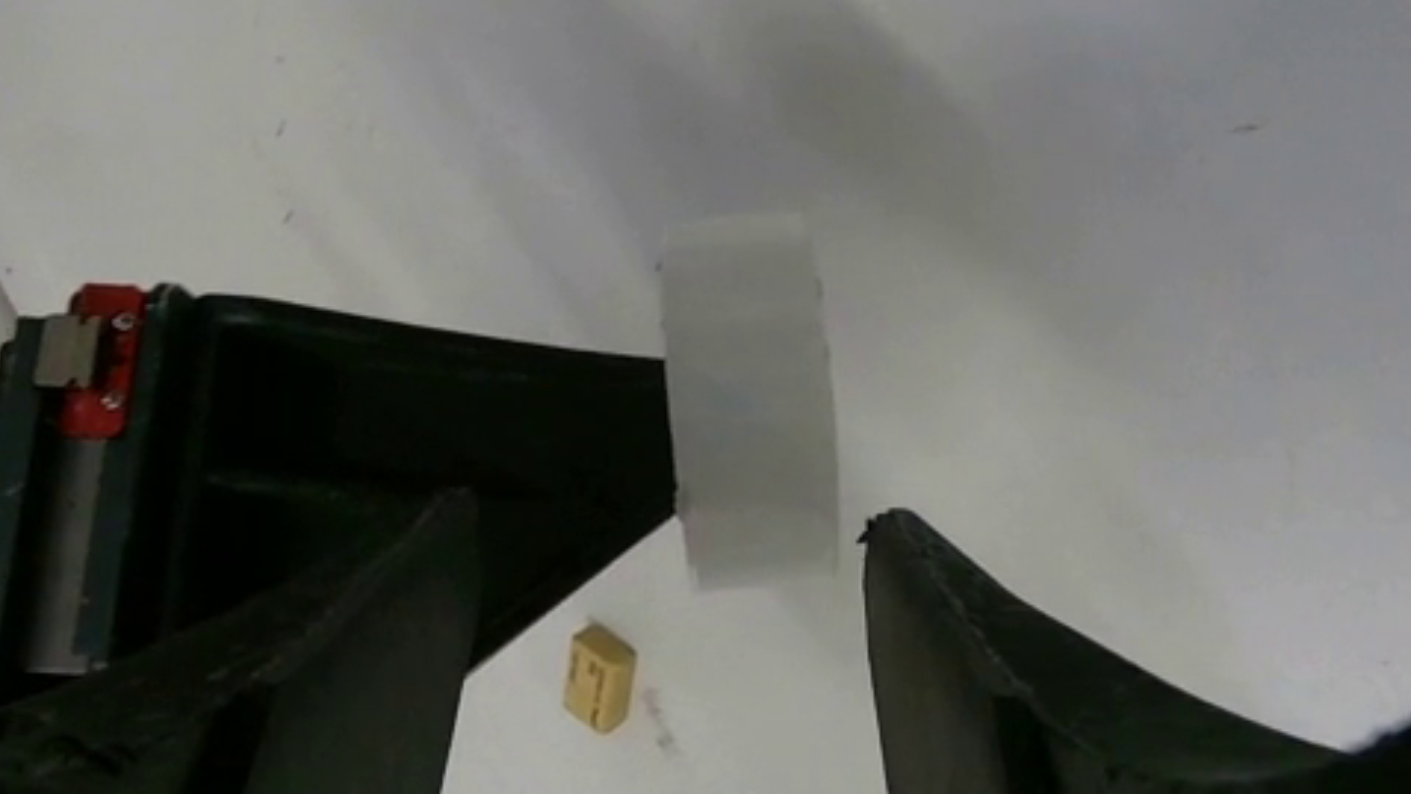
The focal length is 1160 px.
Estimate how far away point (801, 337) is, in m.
0.142
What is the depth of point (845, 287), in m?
0.312
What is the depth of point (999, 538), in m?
0.300
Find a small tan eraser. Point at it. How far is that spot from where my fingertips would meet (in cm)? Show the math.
Where the fingertips would meet: at (667, 529), depth ≈ 14.9 cm
Small tan eraser: at (600, 686), depth ≈ 40.8 cm
Ahead = object depth - fingertip depth = 40.8 - 14.9 = 25.9 cm
Right of the fingertips ≈ -3.4 cm
Down from the fingertips ≈ 8.4 cm
Distance = √(ahead² + right² + down²) = √(25.9² + (-3.4)² + 8.4²) = 27.4 cm
